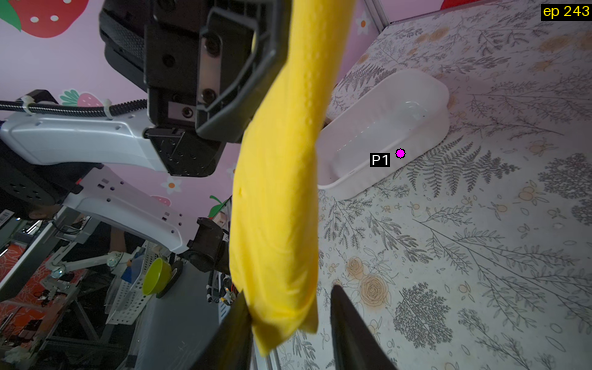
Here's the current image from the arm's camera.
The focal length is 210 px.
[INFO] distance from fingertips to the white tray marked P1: 0.295 meters.
